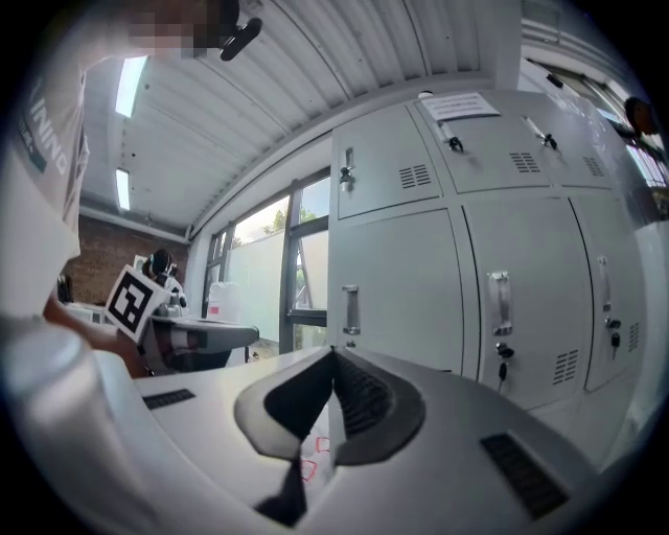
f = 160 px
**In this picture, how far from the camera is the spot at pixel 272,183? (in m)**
1.76 metres

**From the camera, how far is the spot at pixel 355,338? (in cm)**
32 centimetres

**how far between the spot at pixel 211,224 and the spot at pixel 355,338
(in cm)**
351 centimetres

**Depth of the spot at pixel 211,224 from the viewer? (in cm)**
259 centimetres

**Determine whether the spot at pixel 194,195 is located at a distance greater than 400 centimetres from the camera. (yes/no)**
no

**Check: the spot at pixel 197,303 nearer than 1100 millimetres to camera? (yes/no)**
no

